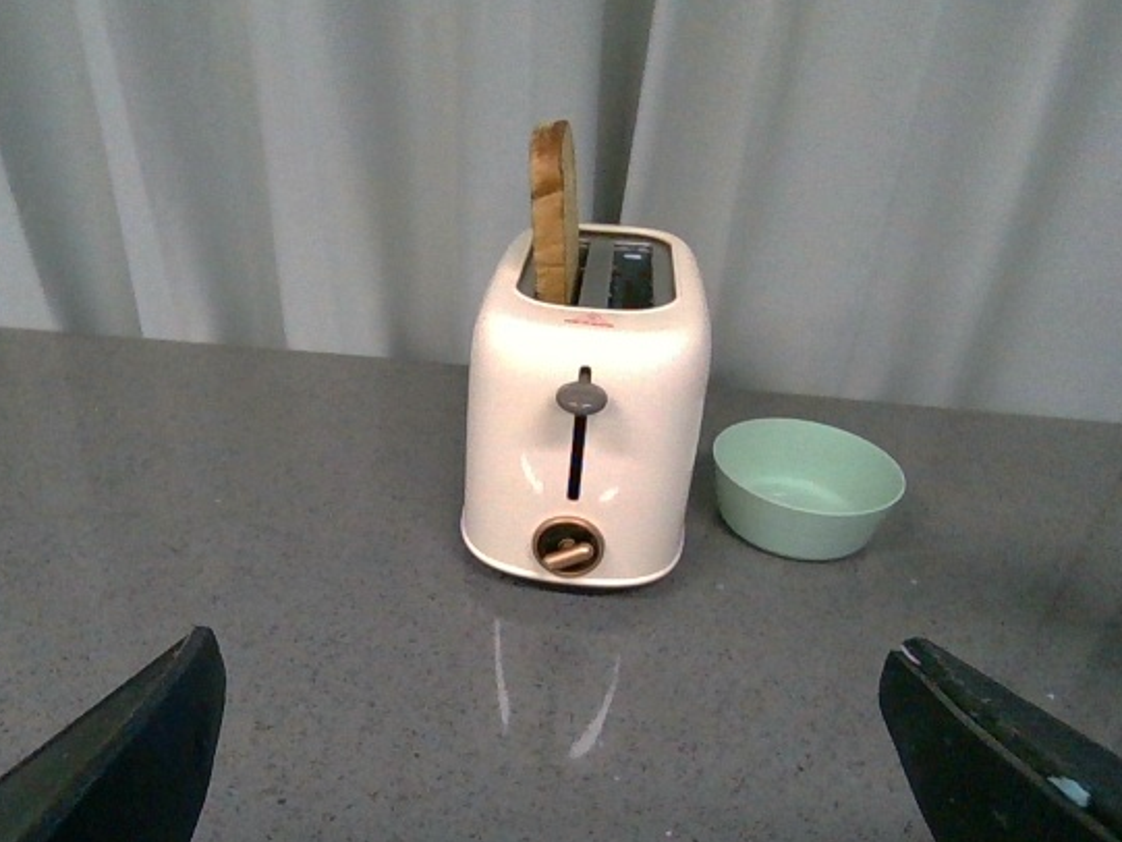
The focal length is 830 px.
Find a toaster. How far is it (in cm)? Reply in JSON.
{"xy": [585, 388], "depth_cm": 39.1}
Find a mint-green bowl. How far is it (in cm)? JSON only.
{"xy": [807, 488], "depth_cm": 58.6}
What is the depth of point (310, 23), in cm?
62.1
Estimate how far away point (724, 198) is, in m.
0.665
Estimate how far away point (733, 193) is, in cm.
66.2
